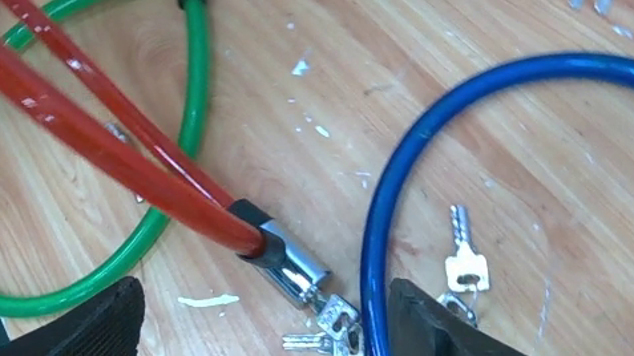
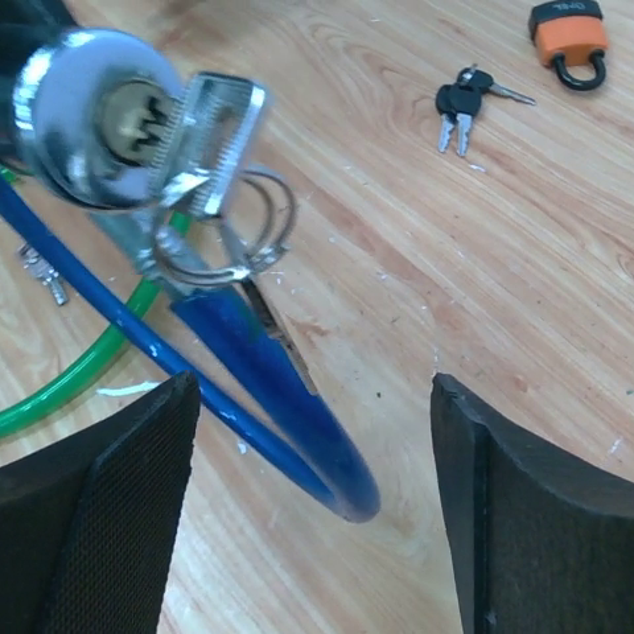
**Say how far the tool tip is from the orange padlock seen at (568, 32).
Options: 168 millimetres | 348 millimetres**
348 millimetres

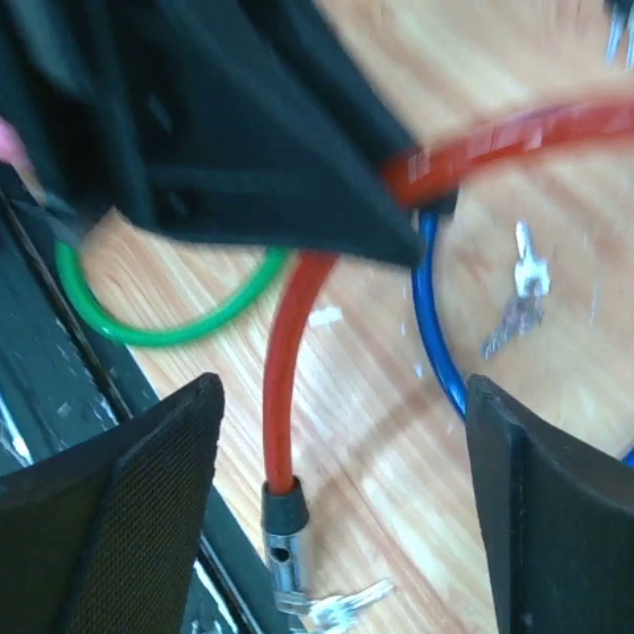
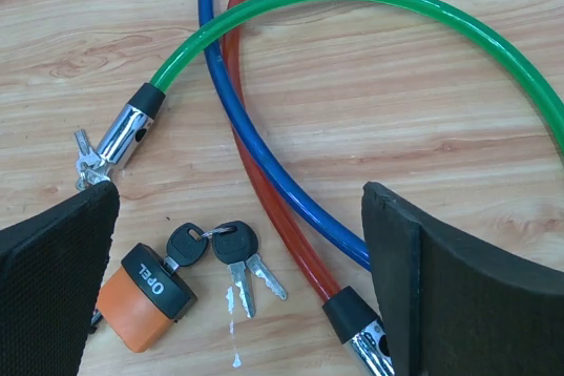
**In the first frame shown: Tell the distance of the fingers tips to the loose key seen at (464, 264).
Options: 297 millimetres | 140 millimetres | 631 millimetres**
140 millimetres

